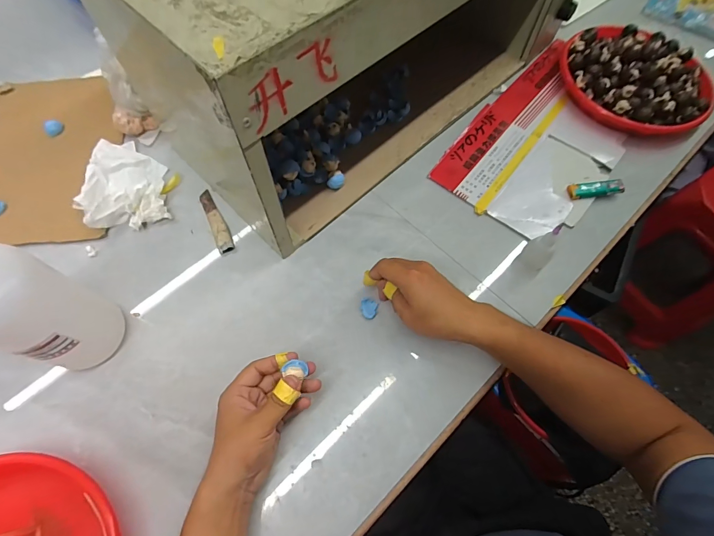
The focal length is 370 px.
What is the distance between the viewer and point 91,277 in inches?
19.84

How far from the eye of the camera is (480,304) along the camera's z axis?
16.50 inches

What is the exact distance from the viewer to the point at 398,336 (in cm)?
47.3

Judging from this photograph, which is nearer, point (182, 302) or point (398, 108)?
point (182, 302)

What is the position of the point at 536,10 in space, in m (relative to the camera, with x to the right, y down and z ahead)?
(0.289, -0.413, 0.607)

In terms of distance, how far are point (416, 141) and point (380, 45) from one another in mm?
230

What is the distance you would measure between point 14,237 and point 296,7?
527mm

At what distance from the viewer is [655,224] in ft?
3.423

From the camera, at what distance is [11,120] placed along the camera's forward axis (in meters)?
0.627

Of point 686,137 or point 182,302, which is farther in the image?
point 686,137

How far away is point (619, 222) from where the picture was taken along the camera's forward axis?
1.727 feet

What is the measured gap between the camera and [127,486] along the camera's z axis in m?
0.396

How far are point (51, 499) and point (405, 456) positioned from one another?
14.86 inches

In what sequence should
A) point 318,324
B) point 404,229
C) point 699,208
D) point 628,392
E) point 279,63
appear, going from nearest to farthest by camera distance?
point 279,63 → point 628,392 → point 318,324 → point 404,229 → point 699,208

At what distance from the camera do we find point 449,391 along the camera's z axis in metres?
0.446

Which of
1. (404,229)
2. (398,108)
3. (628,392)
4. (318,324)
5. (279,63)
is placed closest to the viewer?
(279,63)

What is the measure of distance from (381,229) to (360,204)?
0.170ft

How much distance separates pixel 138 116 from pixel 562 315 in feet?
2.837

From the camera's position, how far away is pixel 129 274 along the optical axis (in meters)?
0.511

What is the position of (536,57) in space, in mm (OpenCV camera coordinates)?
(326, -379, 680)

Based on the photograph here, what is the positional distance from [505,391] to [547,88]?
0.551 meters

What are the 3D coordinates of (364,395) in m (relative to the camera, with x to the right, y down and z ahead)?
(0.009, 0.157, 0.440)

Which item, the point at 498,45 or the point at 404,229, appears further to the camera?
the point at 498,45
